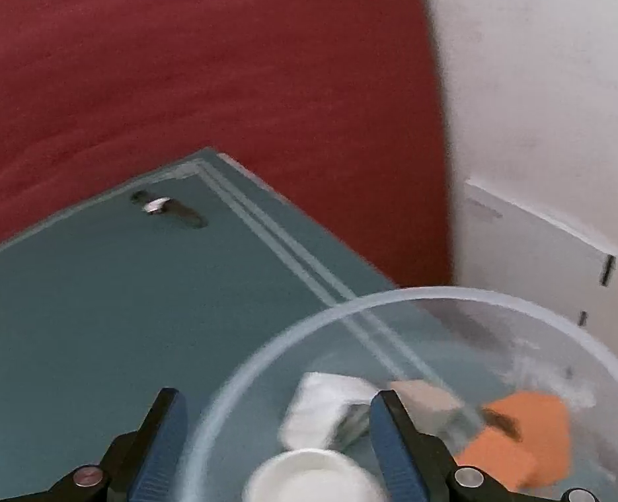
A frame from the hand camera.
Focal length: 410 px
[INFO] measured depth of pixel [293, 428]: 19.5 cm
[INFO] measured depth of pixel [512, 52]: 62.5 cm
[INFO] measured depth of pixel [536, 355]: 20.4 cm
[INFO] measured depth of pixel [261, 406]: 19.9 cm
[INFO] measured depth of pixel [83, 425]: 22.3 cm
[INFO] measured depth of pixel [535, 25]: 54.7 cm
